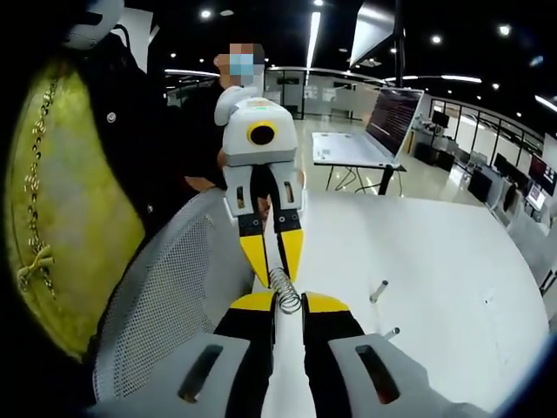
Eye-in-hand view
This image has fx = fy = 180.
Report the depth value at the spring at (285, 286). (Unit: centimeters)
14.1 cm.
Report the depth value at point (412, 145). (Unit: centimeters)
370.8 cm.
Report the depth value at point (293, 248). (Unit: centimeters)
16.2 cm.
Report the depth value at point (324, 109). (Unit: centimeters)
500.8 cm.
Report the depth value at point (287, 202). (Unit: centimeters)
18.5 cm.
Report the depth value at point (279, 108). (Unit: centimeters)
15.2 cm.
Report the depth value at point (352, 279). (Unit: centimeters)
33.1 cm.
